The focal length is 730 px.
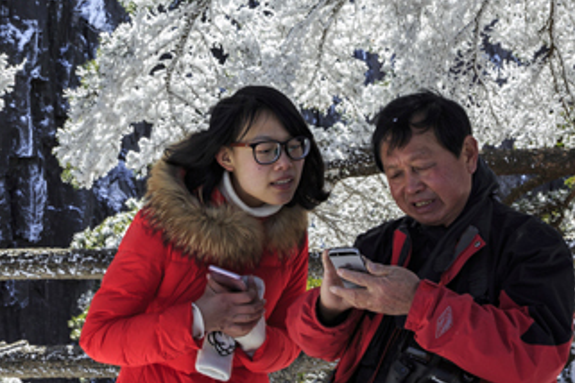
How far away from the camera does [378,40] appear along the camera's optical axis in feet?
18.5

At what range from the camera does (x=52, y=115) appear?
22030 mm

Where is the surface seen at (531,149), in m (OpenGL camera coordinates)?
(1.67, 0.29, -5.04)

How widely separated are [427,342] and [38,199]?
2179cm

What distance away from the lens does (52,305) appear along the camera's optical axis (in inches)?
872

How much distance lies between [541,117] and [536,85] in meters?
0.31

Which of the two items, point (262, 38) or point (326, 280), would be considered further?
point (262, 38)

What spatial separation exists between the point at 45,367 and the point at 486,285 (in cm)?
283

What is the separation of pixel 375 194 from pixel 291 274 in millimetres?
4100

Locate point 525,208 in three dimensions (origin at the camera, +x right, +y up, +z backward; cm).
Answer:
(224, -16, -693)

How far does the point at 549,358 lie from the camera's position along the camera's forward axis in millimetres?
1453

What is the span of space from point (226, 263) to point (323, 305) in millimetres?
328

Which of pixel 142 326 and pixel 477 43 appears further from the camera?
pixel 477 43

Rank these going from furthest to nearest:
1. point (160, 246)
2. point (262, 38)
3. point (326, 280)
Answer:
point (262, 38), point (160, 246), point (326, 280)

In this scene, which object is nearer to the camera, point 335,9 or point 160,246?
point 160,246

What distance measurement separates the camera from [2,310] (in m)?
21.4

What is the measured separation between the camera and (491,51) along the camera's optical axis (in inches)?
919

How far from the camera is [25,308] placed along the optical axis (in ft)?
71.6

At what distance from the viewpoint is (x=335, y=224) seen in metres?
5.82

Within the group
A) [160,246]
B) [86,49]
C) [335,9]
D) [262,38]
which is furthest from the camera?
[86,49]

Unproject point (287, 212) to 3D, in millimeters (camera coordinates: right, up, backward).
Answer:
(0, -54, -1951)

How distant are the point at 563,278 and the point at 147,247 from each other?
995mm

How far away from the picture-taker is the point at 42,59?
2187cm
